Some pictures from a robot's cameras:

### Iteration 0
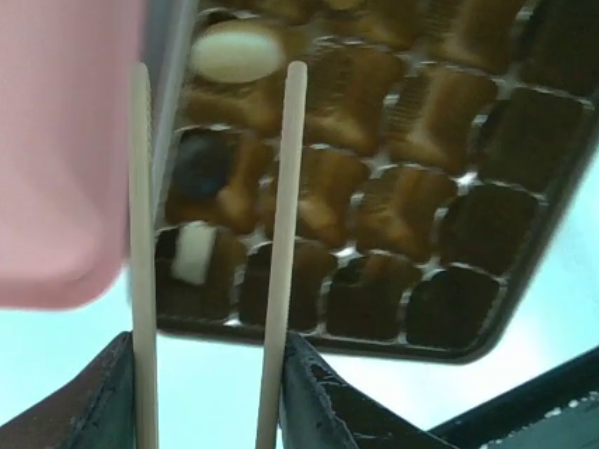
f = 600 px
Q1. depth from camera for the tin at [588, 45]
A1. Roughly 260 millimetres.

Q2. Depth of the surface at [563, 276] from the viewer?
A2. That's 380 millimetres.

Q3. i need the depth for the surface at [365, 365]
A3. Its depth is about 368 millimetres.


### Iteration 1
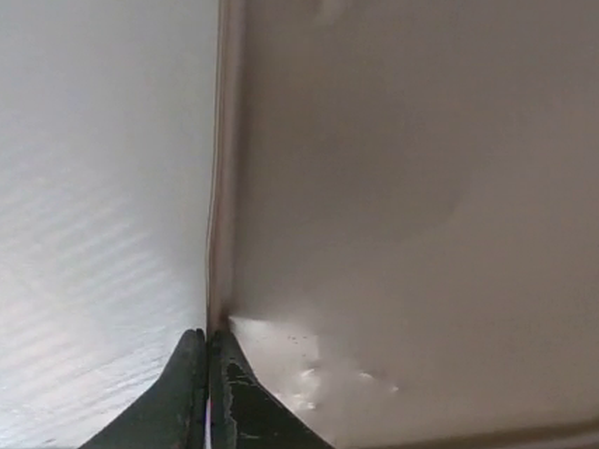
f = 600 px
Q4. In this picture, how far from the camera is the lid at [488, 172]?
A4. Around 155 millimetres.

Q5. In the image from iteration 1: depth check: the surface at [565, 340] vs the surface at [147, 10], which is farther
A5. The surface at [565, 340] sits farther back.

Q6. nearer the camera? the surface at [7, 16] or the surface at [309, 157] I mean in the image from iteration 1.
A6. The surface at [7, 16], it seems.

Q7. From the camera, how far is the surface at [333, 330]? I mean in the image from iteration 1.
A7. 170 millimetres, roughly.

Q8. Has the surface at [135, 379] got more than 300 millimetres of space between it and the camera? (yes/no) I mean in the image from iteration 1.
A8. No

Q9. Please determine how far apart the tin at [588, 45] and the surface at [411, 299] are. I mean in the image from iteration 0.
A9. Estimated: 128 millimetres.

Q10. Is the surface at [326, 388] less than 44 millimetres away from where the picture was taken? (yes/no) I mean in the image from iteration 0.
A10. No

